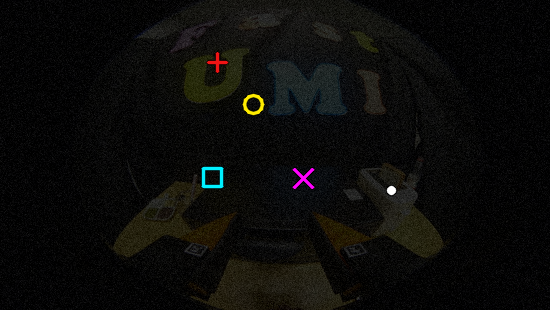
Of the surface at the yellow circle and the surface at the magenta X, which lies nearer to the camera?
the surface at the magenta X

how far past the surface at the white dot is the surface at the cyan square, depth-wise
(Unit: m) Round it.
0.33 meters

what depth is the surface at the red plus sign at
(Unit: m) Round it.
0.44 meters

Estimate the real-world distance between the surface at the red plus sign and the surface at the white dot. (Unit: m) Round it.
0.85 meters

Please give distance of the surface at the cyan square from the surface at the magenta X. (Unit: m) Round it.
0.46 meters

